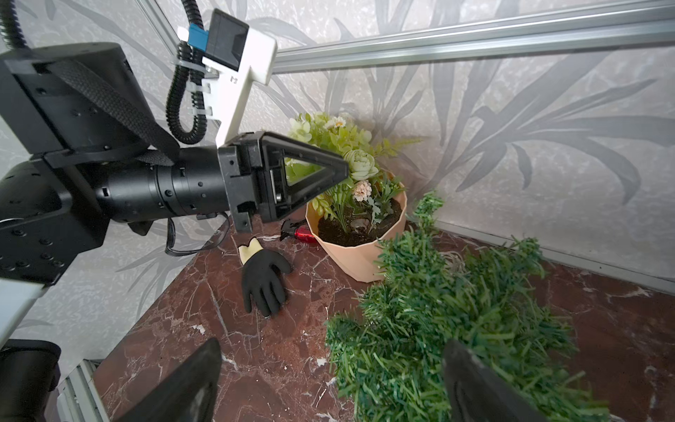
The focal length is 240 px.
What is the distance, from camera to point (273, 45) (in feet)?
0.571

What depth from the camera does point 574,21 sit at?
0.253m

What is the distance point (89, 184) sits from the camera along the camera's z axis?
18.1 cm

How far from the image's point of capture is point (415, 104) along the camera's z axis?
1.438 ft

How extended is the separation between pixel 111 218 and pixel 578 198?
639 millimetres

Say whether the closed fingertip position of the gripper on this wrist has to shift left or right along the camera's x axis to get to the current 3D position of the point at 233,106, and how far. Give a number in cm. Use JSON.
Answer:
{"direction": "left", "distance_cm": 7.4}

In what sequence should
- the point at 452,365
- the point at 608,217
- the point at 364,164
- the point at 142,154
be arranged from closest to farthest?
the point at 452,365, the point at 142,154, the point at 364,164, the point at 608,217

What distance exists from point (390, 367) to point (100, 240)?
243mm

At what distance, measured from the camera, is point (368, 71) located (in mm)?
442

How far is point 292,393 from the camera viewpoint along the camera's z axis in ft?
1.515

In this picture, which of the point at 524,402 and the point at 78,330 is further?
the point at 78,330

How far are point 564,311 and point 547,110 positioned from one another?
0.323m

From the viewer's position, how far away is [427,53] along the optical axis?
336mm

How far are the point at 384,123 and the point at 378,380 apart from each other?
1.451 feet

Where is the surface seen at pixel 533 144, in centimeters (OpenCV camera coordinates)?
(32.9, -10.2, 38.2)

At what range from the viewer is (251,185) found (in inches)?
6.88

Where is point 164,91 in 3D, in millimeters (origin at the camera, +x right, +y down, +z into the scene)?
(-466, -317, 667)

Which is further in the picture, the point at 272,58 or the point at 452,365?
the point at 272,58

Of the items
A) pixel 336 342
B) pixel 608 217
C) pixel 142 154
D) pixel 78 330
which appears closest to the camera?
pixel 142 154

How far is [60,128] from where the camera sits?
0.149 metres

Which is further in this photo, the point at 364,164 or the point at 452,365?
the point at 364,164

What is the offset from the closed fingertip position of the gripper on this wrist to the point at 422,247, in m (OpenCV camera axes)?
(0.067, -0.027, 0.076)

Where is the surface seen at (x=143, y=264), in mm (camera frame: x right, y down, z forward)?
(-569, 150, 726)

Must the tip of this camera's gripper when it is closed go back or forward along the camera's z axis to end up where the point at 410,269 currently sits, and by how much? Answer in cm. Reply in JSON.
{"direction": "forward", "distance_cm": 8.0}

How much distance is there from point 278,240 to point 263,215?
53.0cm

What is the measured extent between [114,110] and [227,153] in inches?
2.75

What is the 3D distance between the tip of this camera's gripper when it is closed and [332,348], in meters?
0.152
